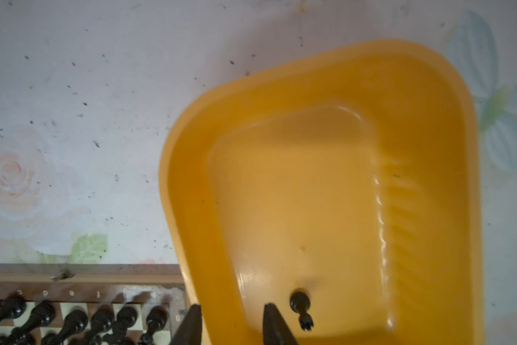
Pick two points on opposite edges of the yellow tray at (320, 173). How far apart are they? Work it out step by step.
Physical size: about 16.5 cm
Edge pixels: (165, 214), (479, 206)
Size in the image = sqrt((479 - 165)^2 + (214 - 206)^2) = 314 px
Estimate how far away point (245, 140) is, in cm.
17.2
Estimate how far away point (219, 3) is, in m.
0.159
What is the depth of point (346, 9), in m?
0.155
